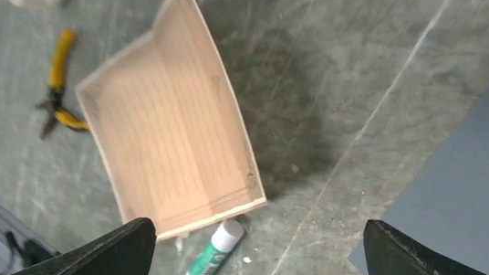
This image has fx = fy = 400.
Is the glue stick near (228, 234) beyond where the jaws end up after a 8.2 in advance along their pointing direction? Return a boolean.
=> False
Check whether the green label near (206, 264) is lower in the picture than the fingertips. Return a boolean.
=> True.
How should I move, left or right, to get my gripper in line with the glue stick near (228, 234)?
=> left
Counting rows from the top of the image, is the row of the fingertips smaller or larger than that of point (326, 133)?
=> The row number is larger for the fingertips.
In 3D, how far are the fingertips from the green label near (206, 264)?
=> 20.6 cm, roughly.
